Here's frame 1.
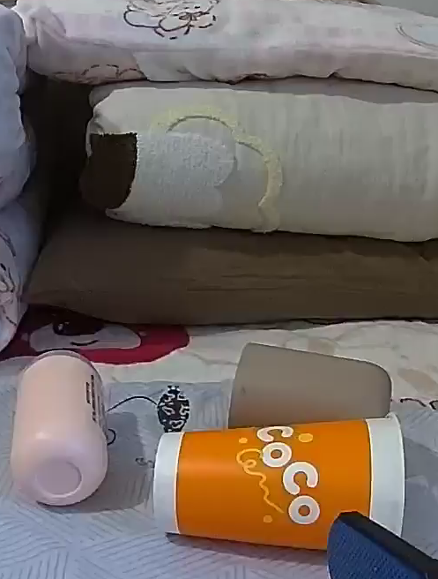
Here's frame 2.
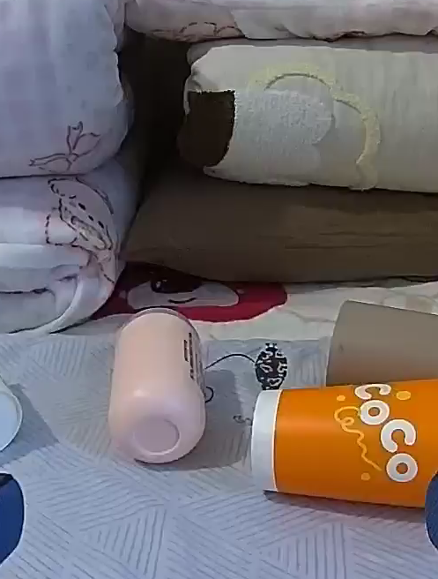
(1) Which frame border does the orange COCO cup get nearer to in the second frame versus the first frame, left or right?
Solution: right
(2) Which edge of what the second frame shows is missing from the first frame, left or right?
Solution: left
